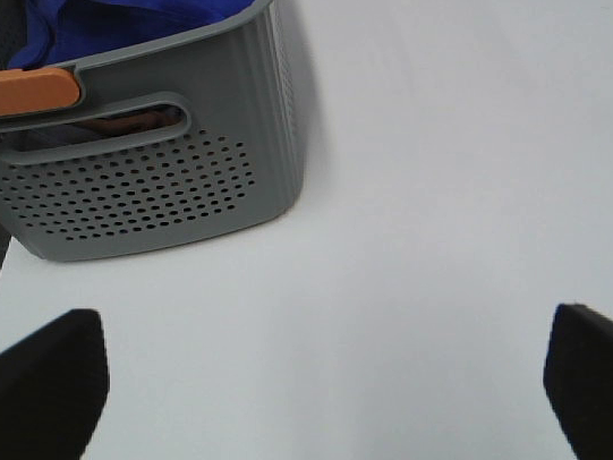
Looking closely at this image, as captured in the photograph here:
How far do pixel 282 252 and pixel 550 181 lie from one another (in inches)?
8.82

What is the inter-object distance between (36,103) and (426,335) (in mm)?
278

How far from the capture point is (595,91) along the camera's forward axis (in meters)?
0.51

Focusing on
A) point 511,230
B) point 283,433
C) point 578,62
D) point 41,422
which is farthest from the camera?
point 578,62

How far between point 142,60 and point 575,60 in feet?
1.41

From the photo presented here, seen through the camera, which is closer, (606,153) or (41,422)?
(41,422)

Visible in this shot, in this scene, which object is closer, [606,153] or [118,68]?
[118,68]

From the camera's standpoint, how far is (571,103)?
0.50m

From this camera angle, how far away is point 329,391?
1.209ft

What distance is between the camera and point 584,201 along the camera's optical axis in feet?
1.42

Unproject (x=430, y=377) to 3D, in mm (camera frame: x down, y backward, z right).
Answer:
(95, -365, 80)

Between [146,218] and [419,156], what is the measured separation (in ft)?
0.77

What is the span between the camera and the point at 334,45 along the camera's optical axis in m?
0.60

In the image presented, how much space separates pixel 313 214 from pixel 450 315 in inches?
5.41

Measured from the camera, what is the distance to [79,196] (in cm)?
38.5

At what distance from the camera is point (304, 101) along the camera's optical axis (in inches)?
21.55

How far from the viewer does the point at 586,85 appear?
512mm

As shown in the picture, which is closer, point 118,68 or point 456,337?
point 118,68

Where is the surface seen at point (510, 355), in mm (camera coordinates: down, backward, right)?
(81, -367, 133)

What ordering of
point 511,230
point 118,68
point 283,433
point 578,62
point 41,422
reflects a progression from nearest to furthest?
point 41,422 < point 118,68 < point 283,433 < point 511,230 < point 578,62

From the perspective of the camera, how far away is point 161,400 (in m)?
0.38

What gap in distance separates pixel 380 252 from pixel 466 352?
3.88 inches

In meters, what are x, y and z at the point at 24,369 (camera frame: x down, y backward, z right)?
(0.022, -0.093, -0.045)
